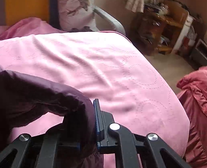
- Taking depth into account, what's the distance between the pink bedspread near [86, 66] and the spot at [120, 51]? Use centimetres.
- Best guess: 15.8 centimetres.
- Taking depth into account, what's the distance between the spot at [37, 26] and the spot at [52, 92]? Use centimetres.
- Best guess: 91.5 centimetres.
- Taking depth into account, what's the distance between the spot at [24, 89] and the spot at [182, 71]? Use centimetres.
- Best guess: 202.9 centimetres.
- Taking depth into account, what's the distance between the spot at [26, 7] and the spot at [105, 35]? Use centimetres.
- Best guess: 77.6 centimetres.
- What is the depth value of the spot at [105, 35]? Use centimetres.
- Maybe 50.4 centimetres.
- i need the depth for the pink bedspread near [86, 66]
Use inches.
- About 13.7 inches.
